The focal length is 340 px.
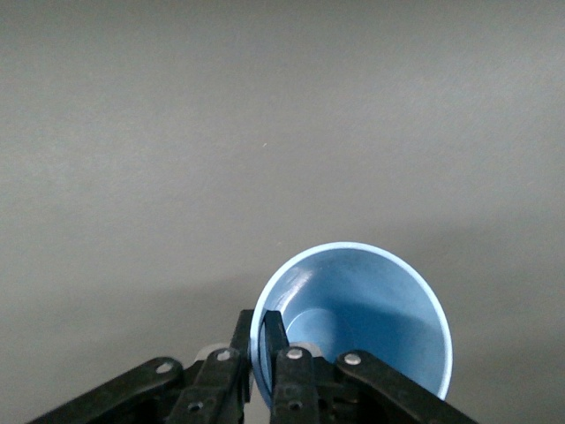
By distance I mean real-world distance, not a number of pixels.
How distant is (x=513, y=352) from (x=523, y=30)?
0.286m

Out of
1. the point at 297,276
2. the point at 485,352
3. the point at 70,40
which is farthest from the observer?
the point at 485,352

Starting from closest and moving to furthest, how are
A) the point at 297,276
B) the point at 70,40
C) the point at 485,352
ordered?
the point at 297,276 → the point at 70,40 → the point at 485,352

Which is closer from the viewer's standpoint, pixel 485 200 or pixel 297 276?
pixel 297 276

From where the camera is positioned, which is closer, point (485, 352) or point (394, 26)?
point (394, 26)

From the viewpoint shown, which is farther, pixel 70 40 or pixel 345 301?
pixel 70 40

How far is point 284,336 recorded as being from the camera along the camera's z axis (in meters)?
0.135

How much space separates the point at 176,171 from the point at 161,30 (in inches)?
4.74

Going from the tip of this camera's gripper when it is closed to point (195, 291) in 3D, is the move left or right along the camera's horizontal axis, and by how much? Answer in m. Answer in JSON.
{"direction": "left", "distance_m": 0.070}

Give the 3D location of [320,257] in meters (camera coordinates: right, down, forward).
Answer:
(0.017, 0.020, 0.165)

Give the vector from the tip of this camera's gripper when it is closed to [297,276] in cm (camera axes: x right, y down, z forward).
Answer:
(1.7, -3.0, 1.5)

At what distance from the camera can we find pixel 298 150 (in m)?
0.298

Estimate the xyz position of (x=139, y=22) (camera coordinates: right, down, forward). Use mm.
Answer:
(-124, -165, 289)

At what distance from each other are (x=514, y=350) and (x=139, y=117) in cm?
39.7

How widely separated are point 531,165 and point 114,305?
1.288ft

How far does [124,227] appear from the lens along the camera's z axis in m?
0.303

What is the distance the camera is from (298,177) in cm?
30.0

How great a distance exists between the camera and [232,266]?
30.6cm

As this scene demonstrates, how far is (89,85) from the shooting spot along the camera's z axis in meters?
0.293

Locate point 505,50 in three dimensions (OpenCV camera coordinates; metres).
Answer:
(0.190, -0.142, 0.292)

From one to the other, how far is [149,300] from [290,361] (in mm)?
235

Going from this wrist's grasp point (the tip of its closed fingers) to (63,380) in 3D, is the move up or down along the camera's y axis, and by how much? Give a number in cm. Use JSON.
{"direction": "down", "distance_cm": 8.9}

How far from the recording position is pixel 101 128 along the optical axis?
0.296 metres

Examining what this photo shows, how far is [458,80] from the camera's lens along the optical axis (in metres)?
0.294

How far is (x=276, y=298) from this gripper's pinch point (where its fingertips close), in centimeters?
2.4

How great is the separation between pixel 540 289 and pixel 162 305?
34.3 centimetres

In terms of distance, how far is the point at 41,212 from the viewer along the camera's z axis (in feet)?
0.989
